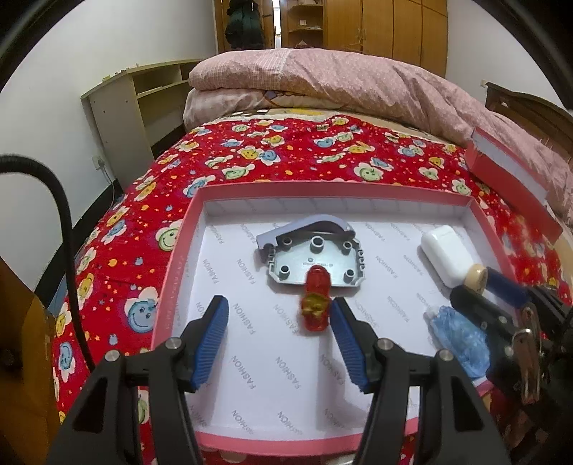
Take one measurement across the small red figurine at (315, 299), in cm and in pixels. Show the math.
Physical size ≈ 4.1 cm
Endpoints: (312, 331), (319, 265)
Apparent size = √((319 - 312)² + (331 - 265)²) = 66 px
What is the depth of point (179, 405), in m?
0.047
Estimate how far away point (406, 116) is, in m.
0.479
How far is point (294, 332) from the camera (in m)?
0.129
